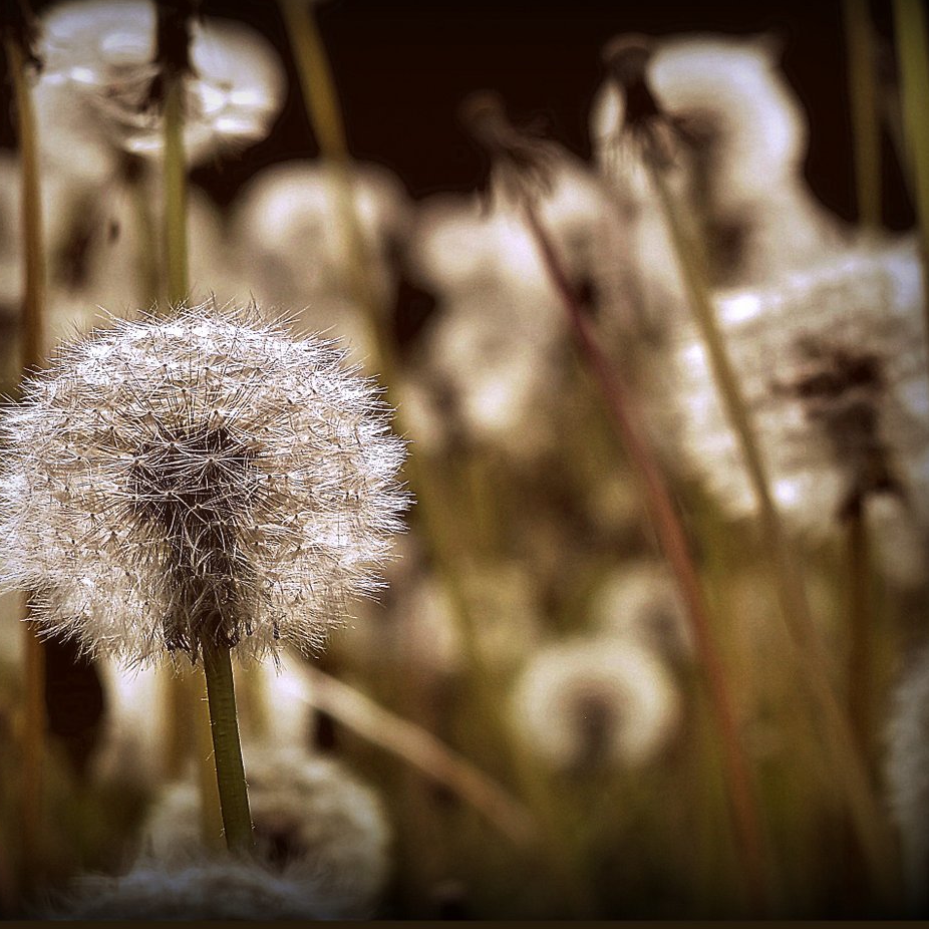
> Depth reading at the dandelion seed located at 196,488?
About 16.3cm.
